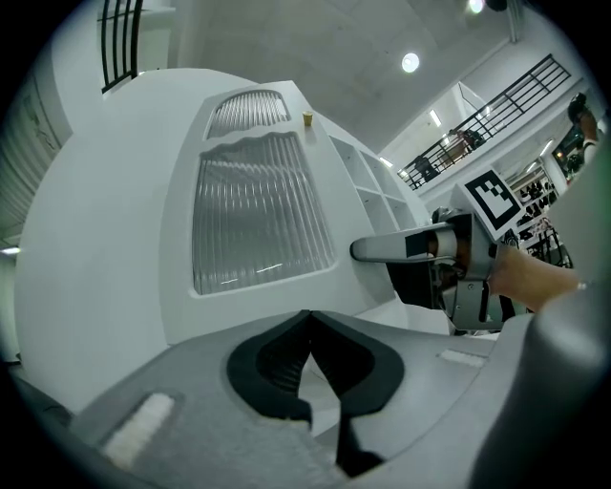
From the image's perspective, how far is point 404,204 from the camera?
0.706m

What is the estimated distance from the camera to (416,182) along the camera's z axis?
3.518 metres

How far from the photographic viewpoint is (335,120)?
355.2 cm

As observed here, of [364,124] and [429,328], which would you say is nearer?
[429,328]

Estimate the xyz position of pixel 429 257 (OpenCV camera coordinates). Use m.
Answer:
(0.112, 0.014, 0.109)

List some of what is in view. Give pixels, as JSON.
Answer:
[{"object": "ribbed glass pane", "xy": [257, 206]}, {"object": "small brass-coloured knob", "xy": [308, 118]}]

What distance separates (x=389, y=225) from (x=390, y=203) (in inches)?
7.96

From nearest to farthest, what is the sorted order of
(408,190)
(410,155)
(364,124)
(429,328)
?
(429,328)
(408,190)
(364,124)
(410,155)

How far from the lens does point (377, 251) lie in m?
0.137

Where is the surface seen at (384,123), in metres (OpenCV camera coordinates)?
(2.379, -3.660, 3.360)

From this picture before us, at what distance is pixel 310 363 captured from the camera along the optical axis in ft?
1.278

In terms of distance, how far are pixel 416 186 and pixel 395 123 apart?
210.7 centimetres

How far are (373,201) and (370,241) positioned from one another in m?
0.531

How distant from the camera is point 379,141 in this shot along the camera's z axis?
404.5cm

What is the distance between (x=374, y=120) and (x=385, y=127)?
432 millimetres

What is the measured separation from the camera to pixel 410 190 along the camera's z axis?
1787mm

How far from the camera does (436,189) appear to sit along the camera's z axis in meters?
2.698

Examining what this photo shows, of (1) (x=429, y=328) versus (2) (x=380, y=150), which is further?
(2) (x=380, y=150)
